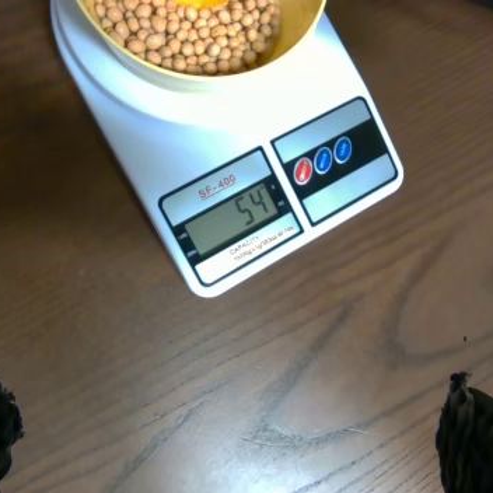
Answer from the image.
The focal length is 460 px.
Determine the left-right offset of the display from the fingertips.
9mm right
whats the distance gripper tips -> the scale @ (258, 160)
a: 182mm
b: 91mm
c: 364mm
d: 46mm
a
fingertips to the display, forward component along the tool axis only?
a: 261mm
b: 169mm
b
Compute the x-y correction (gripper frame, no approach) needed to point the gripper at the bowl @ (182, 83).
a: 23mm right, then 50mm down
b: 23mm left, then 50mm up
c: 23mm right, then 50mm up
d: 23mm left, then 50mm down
b
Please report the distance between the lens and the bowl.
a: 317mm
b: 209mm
b
